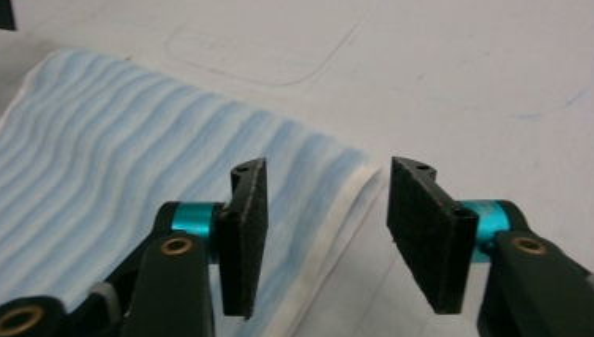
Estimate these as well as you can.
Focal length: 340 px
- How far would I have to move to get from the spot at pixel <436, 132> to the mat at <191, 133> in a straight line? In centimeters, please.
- The distance is about 13.8 centimeters.
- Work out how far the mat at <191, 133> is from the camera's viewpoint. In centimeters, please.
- Its depth is about 20.8 centimeters.
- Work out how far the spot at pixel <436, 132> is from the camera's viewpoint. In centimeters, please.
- The camera is 17.1 centimeters from the spot at pixel <436, 132>.
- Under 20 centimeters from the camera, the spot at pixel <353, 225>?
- yes
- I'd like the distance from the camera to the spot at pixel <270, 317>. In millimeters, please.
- About 137 millimeters from the camera.
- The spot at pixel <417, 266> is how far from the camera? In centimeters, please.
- 8.5 centimeters.
